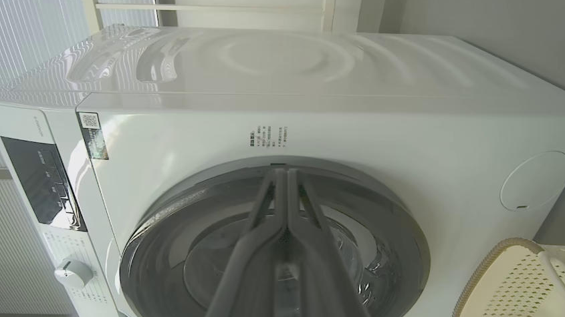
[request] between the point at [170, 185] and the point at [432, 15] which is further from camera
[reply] point at [432, 15]
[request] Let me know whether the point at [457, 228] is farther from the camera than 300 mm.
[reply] yes
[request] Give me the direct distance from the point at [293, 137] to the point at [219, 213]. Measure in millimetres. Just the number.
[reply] 144
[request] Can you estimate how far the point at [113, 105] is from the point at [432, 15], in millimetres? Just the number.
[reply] 856
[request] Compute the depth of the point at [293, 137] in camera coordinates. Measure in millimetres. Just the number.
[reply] 401
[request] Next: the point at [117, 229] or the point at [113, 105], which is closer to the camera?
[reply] point at [113, 105]
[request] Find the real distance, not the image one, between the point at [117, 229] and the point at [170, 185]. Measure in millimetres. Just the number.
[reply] 116
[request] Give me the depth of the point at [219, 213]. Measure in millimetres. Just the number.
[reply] 440
